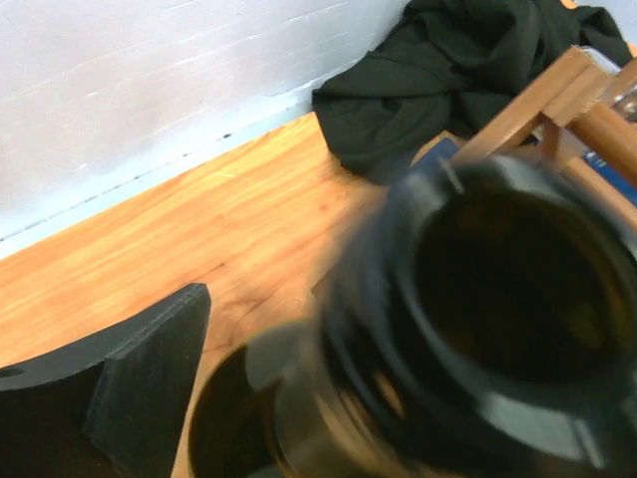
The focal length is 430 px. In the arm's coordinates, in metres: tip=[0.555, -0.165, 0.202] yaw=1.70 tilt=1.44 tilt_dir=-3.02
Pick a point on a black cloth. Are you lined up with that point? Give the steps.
Black cloth: at (447, 70)
Going straight down, the gripper lands at: (288, 410)
Offset right in the picture ≈ 0.132 m
Offset up in the picture ≈ 0.303 m
Picture right, in the arm's axes = (cos(yaw), sin(yaw)) = (cos(1.70), sin(1.70)) = (-0.129, 0.992)
Picture up, in the arm's axes = (-sin(yaw), cos(yaw)) = (-0.992, -0.129)
Move = offset right * picture right + offset up * picture up = 0.132 * (-0.129, 0.992) + 0.303 * (-0.992, -0.129) = (-0.318, 0.092) m
New position = tip + move = (0.555, -0.165) + (-0.318, 0.092) = (0.237, -0.073) m
Distance to move = sqrt((-0.318)^2 + 0.092^2) = 0.331 m
Lined up (within 0.02 m)? 0.331 >= 0.02, so no
